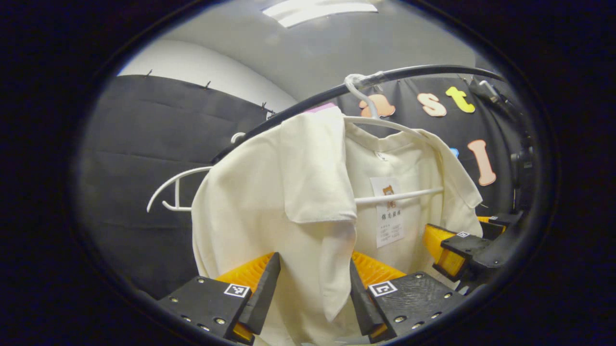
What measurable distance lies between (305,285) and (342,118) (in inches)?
6.89

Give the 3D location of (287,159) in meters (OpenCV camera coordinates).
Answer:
(-0.016, -0.014, 0.127)

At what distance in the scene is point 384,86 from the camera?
82.8 centimetres

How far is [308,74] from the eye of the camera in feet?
6.232

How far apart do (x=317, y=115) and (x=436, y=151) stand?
0.177 meters

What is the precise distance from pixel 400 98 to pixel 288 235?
107.6 cm

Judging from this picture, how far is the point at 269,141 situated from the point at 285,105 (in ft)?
7.609

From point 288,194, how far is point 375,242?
11.4 centimetres

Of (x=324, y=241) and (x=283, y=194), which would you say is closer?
(x=324, y=241)

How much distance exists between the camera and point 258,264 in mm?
91

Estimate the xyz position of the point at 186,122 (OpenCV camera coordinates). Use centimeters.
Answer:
(-74.1, -36.1, 68.7)

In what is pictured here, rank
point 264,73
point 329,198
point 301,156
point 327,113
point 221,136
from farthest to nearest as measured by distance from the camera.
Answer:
point 264,73 → point 221,136 → point 327,113 → point 301,156 → point 329,198

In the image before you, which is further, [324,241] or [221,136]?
[221,136]

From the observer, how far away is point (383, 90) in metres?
0.833

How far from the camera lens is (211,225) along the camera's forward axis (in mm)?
101

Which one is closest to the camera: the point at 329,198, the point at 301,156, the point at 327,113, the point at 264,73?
the point at 329,198

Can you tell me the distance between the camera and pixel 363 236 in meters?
0.138

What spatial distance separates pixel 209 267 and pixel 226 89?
1.734 metres

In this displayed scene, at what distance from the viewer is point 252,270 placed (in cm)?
8.1

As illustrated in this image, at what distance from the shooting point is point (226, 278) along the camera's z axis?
0.067 meters

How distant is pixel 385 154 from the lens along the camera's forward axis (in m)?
0.197

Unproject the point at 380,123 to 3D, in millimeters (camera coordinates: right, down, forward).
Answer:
(88, -69, 160)

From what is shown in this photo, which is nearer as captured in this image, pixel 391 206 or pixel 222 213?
pixel 222 213
